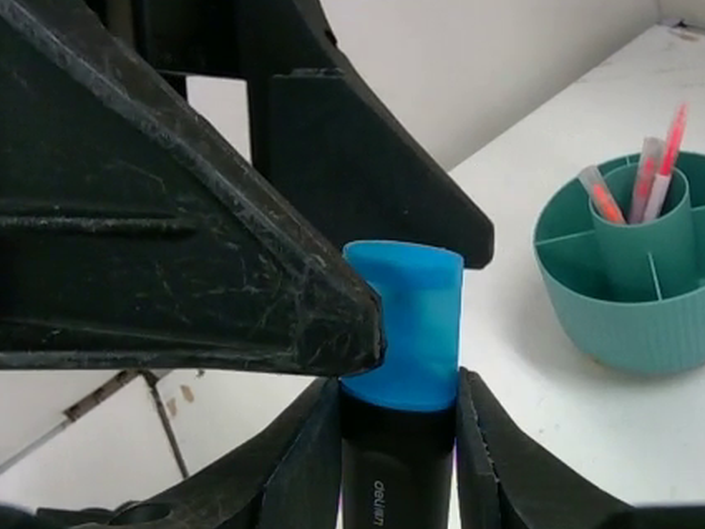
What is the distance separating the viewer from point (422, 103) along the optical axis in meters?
0.714

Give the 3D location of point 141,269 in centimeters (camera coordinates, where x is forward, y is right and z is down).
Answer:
(11.3, -3.5, 0.1)

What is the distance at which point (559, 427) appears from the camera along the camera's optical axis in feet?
1.461

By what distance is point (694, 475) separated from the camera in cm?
38.0

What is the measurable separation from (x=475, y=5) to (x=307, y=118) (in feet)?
1.862

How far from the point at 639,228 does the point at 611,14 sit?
489 millimetres

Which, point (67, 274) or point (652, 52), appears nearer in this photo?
point (67, 274)

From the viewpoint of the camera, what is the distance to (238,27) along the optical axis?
7.73 inches

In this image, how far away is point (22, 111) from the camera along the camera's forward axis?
0.113m

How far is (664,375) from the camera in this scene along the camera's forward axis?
0.437 meters

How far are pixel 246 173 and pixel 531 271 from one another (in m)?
0.490

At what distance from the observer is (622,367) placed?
1.419 feet

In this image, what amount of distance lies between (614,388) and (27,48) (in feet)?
1.412

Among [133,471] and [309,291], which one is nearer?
[309,291]

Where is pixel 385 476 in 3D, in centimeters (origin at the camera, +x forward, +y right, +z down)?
(13.8, 0.7, 4.6)

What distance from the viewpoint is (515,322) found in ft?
1.741

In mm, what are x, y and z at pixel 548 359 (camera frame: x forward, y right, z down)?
(490, 151, 73)

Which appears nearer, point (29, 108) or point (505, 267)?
point (29, 108)

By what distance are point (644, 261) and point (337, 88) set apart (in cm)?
29.1

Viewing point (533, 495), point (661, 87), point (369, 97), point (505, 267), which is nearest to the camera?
point (533, 495)

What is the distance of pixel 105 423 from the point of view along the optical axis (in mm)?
663

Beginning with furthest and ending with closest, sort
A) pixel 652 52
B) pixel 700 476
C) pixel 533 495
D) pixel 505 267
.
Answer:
pixel 652 52 > pixel 505 267 > pixel 700 476 > pixel 533 495
